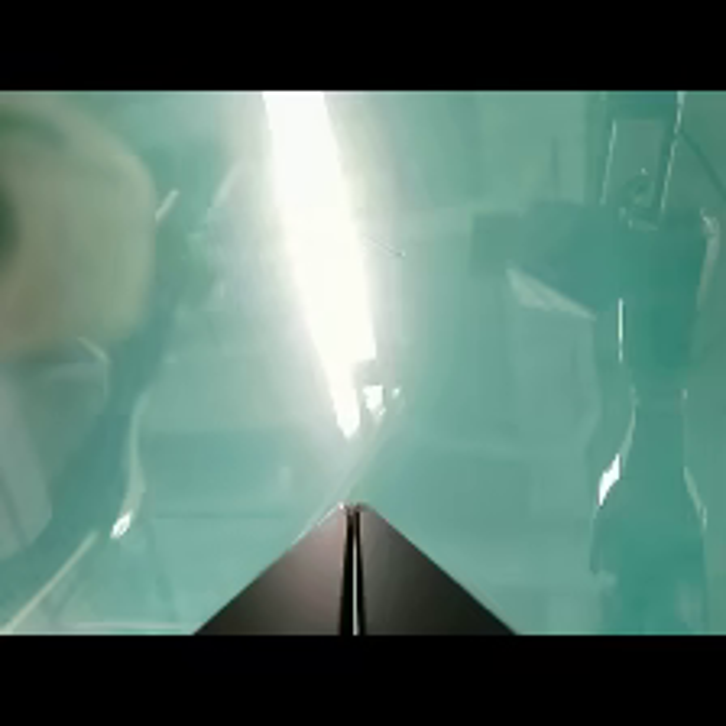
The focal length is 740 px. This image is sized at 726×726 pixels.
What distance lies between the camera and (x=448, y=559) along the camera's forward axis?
324mm

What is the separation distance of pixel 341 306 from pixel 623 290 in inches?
4.04

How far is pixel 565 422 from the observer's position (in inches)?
11.21

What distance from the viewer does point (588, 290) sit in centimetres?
26.3

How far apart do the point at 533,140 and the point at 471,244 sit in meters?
0.04

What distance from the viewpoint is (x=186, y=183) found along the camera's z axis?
29.1 centimetres

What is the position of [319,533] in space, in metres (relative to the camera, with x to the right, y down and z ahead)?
(0.001, 0.026, 0.147)

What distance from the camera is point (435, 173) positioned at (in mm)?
263

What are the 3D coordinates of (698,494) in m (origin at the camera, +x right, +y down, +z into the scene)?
(0.144, 0.034, 0.281)

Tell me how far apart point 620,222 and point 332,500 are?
16.2 cm

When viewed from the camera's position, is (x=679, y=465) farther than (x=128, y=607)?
No

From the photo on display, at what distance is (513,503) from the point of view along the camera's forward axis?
0.999 feet

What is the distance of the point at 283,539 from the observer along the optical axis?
0.35m

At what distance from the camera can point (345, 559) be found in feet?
0.46

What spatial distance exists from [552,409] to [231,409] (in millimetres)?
134

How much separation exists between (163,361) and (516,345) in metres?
0.15

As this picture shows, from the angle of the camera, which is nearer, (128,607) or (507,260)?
(507,260)

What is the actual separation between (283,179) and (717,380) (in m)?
0.17

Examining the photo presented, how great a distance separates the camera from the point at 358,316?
29.2cm

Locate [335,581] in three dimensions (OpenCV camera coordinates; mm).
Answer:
(4, 32, 132)
